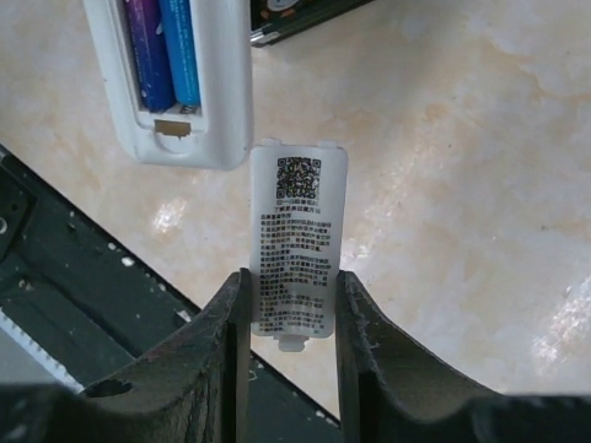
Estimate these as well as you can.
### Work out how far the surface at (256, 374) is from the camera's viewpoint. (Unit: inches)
The depth is 15.2 in.

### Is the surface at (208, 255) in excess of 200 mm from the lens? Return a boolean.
true

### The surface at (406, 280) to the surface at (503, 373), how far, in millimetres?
Roughly 83 mm in a straight line.

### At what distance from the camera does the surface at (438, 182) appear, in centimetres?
Around 33.4 cm.

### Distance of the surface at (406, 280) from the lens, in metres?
0.347 m.

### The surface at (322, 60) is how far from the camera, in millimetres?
About 350 mm.

